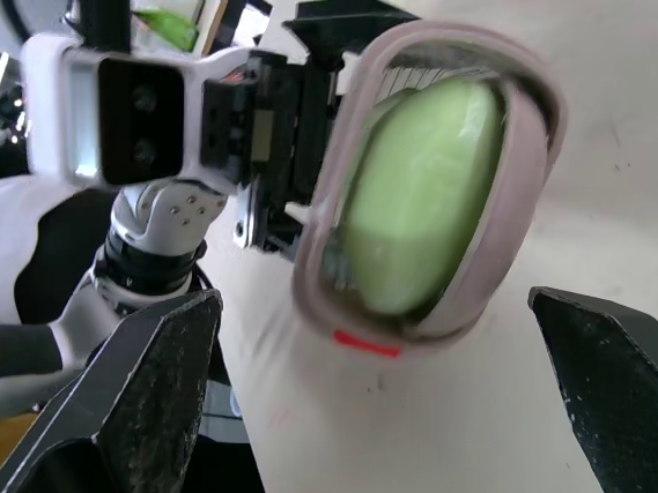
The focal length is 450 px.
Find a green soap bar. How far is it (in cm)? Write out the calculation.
Pixel: (426, 173)
Edges: (373, 309), (463, 81)
Size in the image = sqrt((463 - 373)^2 + (309 - 81)^2) = 245 px
Physical size: about 5.1 cm
Depth = focal length * physical size / size in the image = 450 * 5.1 / 245 = 9.4 cm
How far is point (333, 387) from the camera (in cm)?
25.3
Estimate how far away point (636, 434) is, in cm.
6.7
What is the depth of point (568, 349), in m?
0.09
